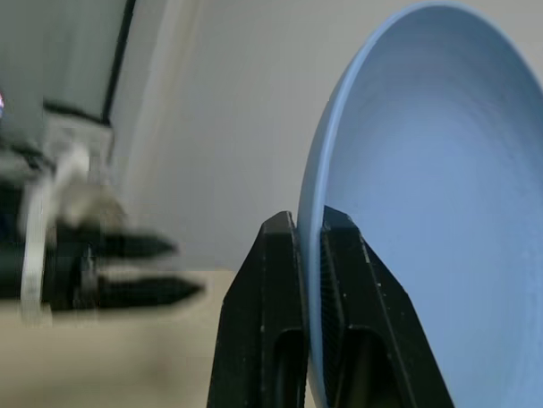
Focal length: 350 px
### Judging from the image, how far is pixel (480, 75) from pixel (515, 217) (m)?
roughly 0.075 m

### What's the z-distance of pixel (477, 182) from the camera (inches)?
Around 6.5 in.

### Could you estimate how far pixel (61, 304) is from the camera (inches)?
I'd say 9.6 in.

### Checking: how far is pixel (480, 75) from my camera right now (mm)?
151 mm.

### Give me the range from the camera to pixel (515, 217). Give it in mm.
It's roughly 177 mm from the lens.

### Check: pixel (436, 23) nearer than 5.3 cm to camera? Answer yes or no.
no

